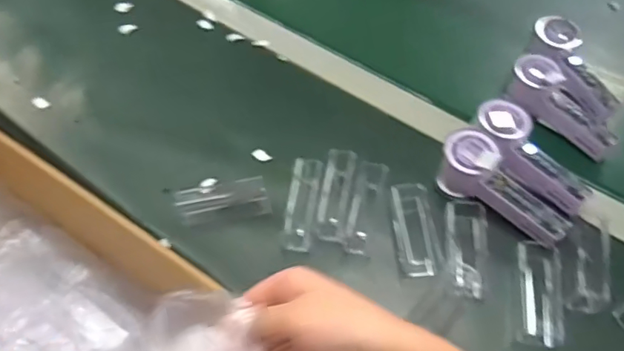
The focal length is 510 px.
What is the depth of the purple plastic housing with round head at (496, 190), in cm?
53.8
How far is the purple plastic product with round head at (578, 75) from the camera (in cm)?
64.8
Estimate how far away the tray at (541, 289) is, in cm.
50.5
